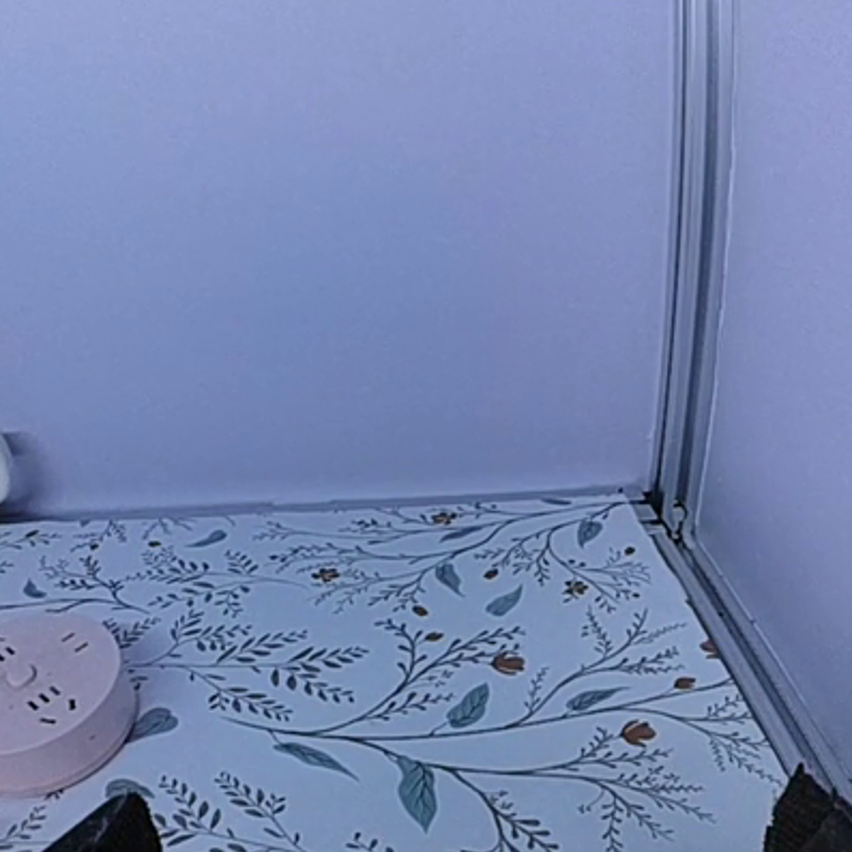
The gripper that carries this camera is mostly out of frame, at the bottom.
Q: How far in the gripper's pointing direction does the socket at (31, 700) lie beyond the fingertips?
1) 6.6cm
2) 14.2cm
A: 2
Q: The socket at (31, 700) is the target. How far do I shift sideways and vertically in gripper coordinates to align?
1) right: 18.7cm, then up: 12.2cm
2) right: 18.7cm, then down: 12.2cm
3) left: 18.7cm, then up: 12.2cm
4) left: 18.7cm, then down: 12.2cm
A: 4
